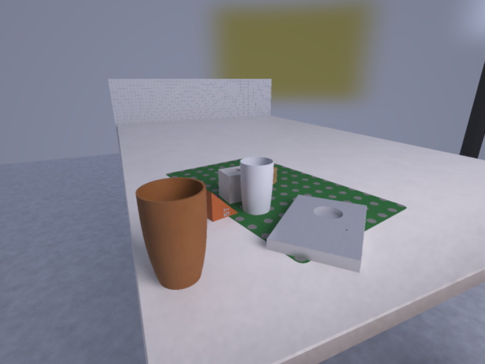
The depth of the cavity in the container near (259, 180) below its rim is 9.3cm.
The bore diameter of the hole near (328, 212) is 5.2cm.
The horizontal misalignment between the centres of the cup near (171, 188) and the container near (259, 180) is 23.4cm.
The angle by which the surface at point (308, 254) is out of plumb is 0 deg.
